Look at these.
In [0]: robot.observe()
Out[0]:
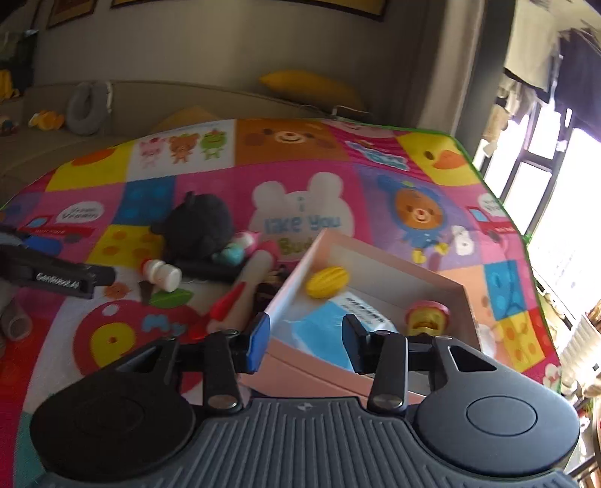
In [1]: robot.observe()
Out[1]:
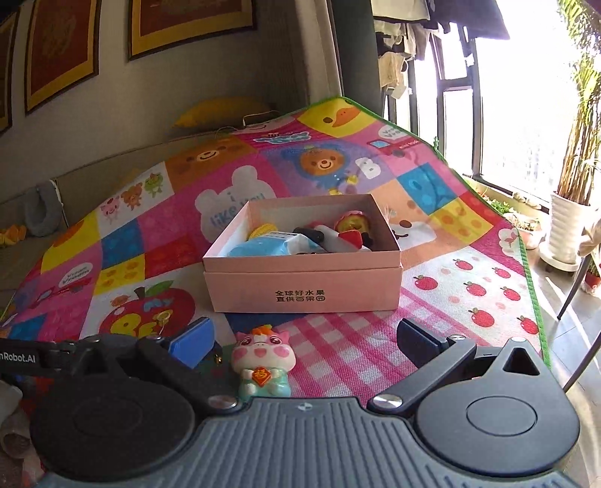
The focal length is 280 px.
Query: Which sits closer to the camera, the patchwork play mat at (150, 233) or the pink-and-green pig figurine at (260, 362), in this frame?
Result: The pink-and-green pig figurine.
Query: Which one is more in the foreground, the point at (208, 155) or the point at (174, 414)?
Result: The point at (174, 414).
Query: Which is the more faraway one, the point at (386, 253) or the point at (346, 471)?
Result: The point at (386, 253).
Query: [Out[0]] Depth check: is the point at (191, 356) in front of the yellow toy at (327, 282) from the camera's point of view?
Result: Yes.
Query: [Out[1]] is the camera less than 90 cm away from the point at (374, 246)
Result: Yes.
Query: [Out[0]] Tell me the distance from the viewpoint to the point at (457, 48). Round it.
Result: ~48 cm.
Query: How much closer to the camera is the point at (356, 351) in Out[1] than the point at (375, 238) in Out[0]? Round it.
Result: 16 cm.
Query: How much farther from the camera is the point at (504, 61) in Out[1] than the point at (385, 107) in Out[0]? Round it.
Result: 32 cm.
